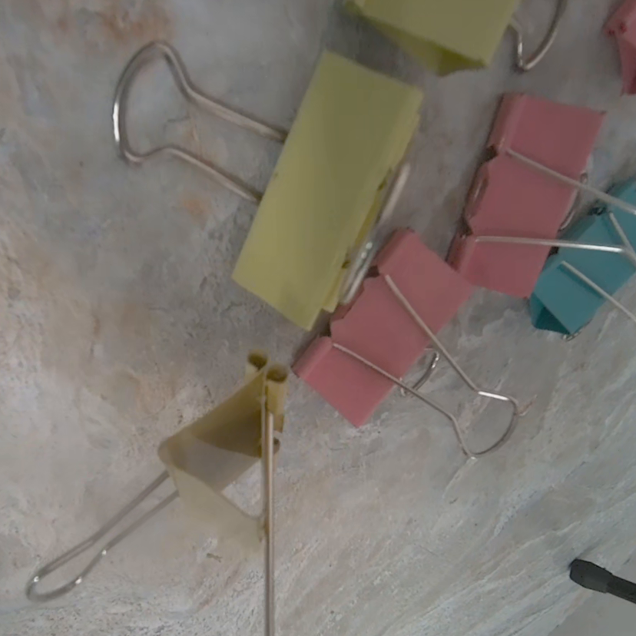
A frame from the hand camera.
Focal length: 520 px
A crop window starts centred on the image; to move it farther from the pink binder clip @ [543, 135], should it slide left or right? left
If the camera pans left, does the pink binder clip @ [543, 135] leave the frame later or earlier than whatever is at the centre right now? earlier
